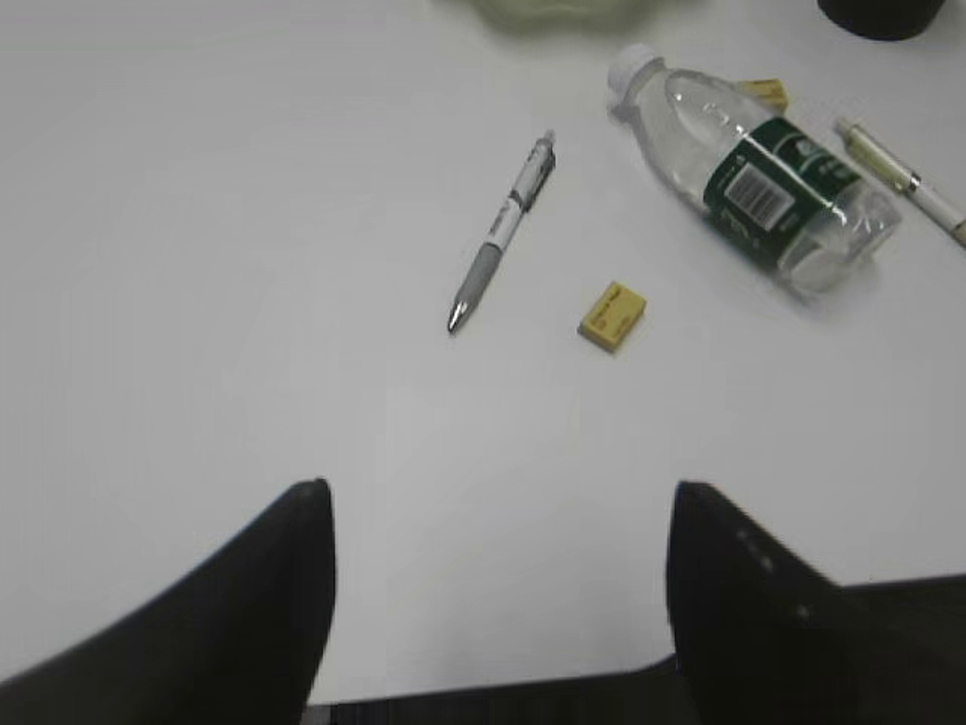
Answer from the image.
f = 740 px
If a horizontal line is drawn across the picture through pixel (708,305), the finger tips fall below it.
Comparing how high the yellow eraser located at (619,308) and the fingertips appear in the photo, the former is higher.
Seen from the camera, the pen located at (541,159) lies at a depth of 424 mm.
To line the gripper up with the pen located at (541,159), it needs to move 29 mm to the right.
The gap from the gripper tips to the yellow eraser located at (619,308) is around 267 mm.
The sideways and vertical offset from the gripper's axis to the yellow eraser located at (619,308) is 65 mm to the right and 50 mm down.
